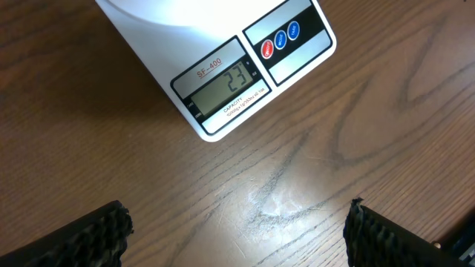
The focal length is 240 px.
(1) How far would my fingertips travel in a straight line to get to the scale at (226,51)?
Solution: Approximately 143 millimeters.
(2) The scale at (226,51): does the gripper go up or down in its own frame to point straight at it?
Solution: Up.
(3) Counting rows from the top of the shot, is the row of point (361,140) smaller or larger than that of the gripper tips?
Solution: Smaller.
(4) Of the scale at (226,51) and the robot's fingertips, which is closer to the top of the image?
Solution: The scale at (226,51).
